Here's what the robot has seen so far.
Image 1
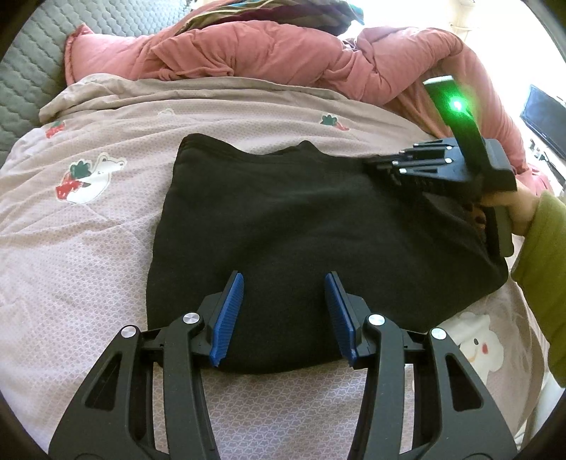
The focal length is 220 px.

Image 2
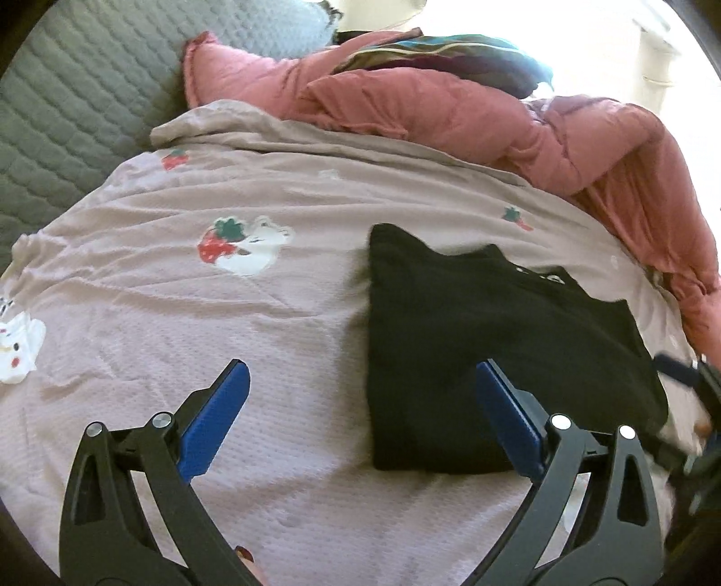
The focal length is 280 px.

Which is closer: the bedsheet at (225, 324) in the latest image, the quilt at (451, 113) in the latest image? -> bedsheet
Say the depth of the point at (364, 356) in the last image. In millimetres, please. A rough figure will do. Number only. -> 197
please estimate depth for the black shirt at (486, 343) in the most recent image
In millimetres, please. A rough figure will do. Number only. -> 198
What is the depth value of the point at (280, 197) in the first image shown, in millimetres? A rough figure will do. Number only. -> 175
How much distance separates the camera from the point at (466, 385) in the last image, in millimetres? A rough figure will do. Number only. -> 167
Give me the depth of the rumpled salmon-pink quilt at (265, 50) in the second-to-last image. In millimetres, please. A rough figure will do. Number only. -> 362
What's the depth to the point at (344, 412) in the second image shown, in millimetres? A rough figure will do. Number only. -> 164
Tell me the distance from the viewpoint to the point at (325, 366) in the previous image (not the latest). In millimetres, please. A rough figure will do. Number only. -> 107
